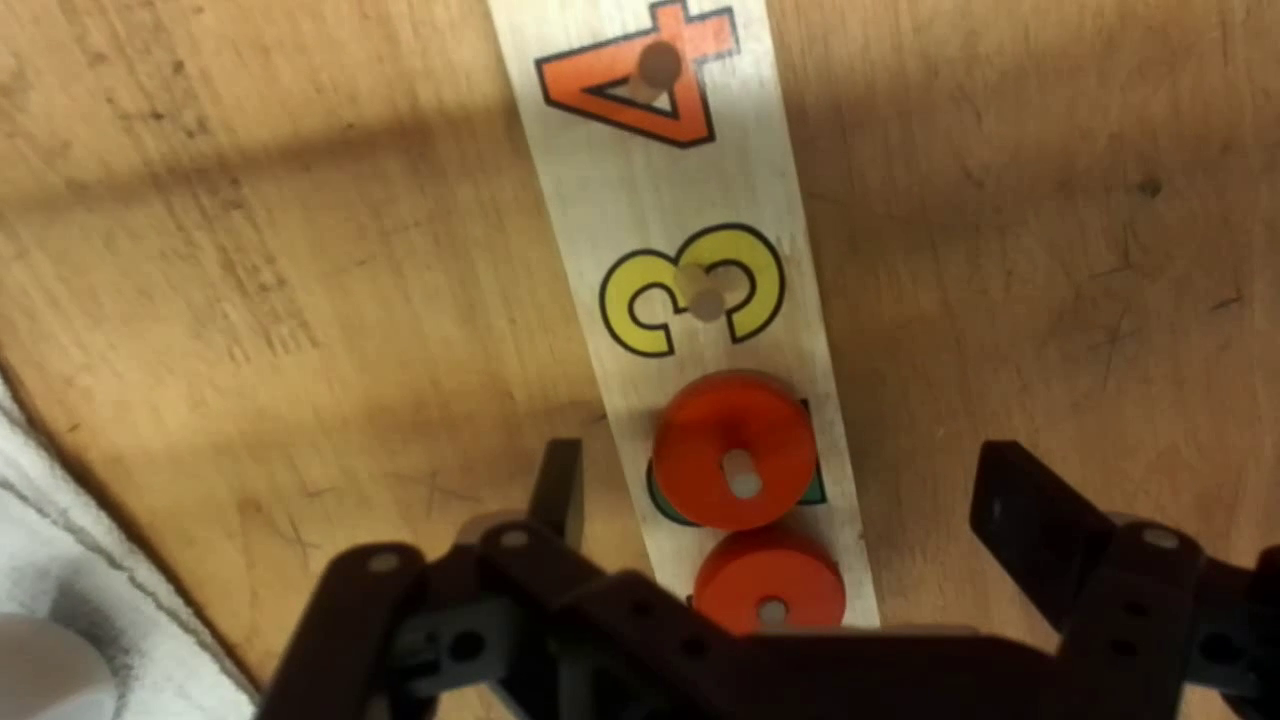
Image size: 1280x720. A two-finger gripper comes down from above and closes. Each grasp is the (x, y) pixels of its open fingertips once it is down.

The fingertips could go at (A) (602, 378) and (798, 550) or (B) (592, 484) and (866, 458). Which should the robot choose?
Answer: B

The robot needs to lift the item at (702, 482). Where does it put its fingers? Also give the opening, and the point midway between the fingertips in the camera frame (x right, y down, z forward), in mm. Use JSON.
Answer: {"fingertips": [[612, 481], [849, 403]], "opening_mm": 62, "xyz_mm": [21, 20, 181]}

